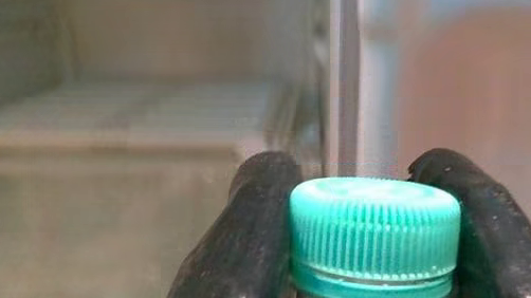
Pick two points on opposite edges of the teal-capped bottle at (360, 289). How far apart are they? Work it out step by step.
Actual size ≈ 2.5 cm
Edges: (297, 289), (451, 289)
Apparent size = 451 − 297 = 154 px
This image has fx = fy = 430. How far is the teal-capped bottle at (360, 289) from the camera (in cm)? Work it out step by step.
Depth = focal length × actual size ÷ apparent size = 430 × 2.5 ÷ 154 = 7.0 cm
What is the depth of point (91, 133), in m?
0.40
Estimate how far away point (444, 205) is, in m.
0.07
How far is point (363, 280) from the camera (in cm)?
6.6
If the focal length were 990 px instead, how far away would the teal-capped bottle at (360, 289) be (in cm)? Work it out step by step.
Depth = focal length × actual size ÷ apparent size = 990 × 2.5 ÷ 154 = 16.1 cm
